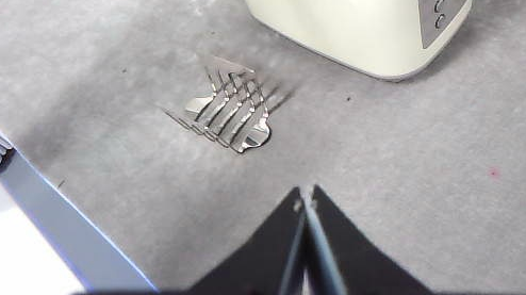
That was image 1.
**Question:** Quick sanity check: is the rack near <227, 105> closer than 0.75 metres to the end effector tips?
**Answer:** yes

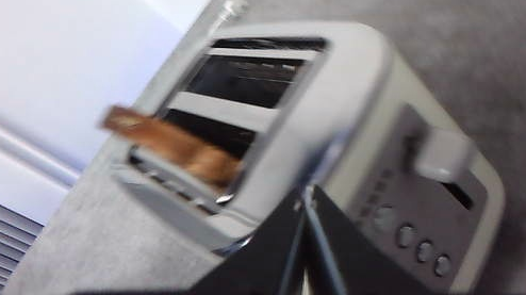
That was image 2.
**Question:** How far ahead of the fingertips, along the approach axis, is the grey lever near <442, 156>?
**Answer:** 0.107 metres

